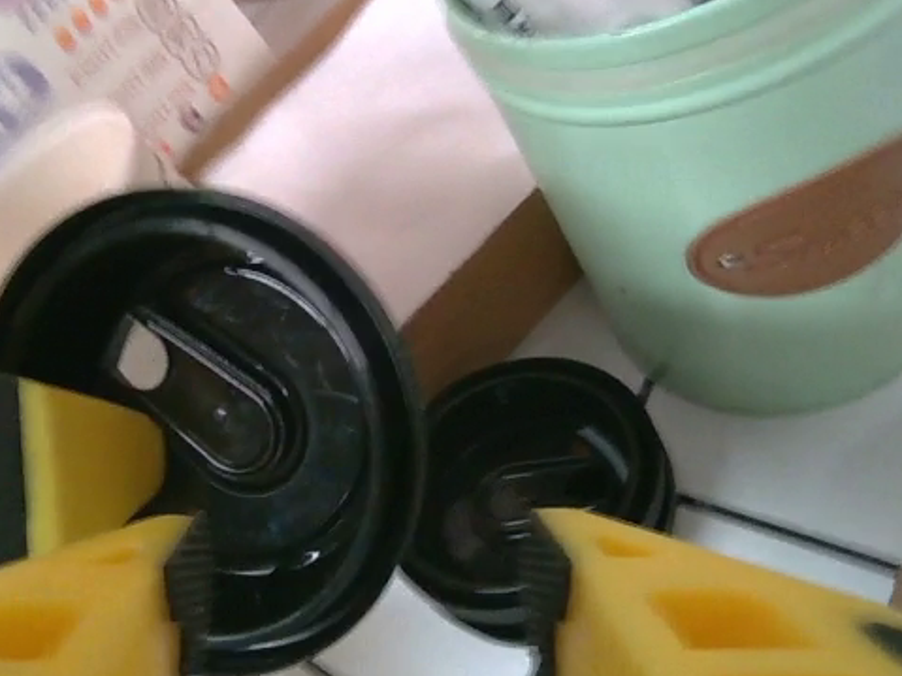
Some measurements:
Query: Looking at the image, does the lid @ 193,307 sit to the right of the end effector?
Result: no
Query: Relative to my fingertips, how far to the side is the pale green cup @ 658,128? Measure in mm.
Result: Something like 62 mm right.
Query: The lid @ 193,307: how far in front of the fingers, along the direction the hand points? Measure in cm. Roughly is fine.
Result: 6 cm in the pointing direction.
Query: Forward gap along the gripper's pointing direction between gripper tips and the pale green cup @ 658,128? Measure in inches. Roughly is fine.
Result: 3 in or so.
